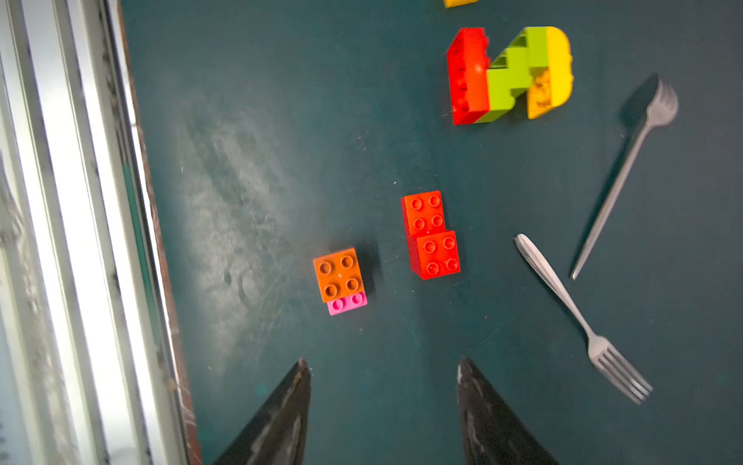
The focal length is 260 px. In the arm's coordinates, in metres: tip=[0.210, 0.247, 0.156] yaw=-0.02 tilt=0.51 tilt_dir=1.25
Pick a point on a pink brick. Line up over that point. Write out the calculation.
Pink brick: pixel (344, 304)
Going straight down, the gripper lands at: (354, 298)
Offset right in the picture ≈ -0.008 m
Offset up in the picture ≈ -0.004 m
Picture right, in the arm's axes = (cos(yaw), sin(yaw)) = (cos(-0.02), sin(-0.02)) = (1.000, -0.020)
Picture up, in the arm's axes = (-sin(yaw), cos(yaw)) = (0.020, 1.000)
Move = offset right × picture right + offset up × picture up = -0.008 × (1.000, -0.020) + (-0.004) × (0.020, 1.000) = (-0.008, -0.004) m
New position = tip + move = (0.210, 0.247) + (-0.008, -0.004) = (0.202, 0.243) m
Distance to move = √((-0.008)² + (-0.004)²) = 0.009 m
Lined up before the move (within 0.02 m)? 0.009 < 0.02, so yes
